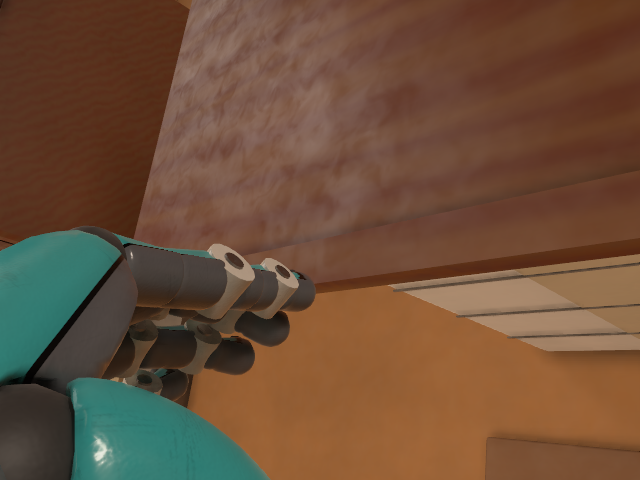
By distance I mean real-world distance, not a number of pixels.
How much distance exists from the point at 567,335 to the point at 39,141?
1813 mm

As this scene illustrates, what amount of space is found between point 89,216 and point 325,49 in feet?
5.757

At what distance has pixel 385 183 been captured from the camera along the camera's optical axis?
1.645 feet

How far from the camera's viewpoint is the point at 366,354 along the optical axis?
5.609 feet

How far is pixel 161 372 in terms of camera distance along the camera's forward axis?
0.135 metres

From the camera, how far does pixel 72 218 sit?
212.6 cm

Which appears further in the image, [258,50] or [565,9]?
[258,50]

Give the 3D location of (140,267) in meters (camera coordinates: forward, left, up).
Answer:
(0.091, 0.027, -0.004)

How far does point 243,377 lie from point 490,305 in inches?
50.15

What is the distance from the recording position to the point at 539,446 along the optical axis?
1.251m

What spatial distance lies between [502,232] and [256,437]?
5.621 feet

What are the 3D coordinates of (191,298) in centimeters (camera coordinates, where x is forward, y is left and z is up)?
(10.3, 2.2, -1.0)

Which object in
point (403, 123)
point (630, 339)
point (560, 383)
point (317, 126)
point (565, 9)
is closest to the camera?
point (565, 9)

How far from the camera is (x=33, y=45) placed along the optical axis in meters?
2.121

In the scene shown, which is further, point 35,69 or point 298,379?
point 35,69

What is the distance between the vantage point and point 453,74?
48.4 centimetres

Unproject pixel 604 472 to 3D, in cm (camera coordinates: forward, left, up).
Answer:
(114.6, -54.5, -44.5)

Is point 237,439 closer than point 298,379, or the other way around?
point 298,379

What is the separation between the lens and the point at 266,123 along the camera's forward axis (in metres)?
0.675

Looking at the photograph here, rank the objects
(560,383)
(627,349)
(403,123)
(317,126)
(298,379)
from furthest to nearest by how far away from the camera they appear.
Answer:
(298,379) → (560,383) → (627,349) → (317,126) → (403,123)

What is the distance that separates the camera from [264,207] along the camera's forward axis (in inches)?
24.53

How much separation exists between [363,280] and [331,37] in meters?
0.295

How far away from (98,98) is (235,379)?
1171mm
